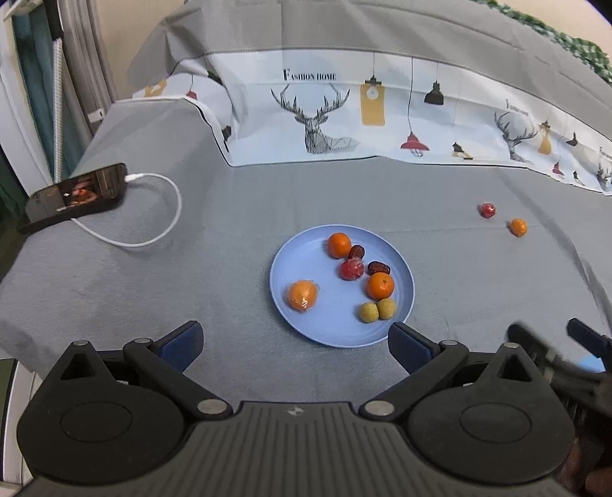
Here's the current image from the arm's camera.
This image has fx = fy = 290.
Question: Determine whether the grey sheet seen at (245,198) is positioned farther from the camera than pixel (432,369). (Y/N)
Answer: Y

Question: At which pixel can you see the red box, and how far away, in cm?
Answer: no red box visible

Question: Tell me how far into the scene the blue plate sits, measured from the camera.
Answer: approximately 34.8 cm

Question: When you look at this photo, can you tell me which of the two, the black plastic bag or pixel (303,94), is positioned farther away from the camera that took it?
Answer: not visible

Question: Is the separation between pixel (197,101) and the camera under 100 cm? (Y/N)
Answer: Y

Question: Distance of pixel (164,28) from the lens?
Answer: approximately 47.3 cm

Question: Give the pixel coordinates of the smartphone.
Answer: (76,195)

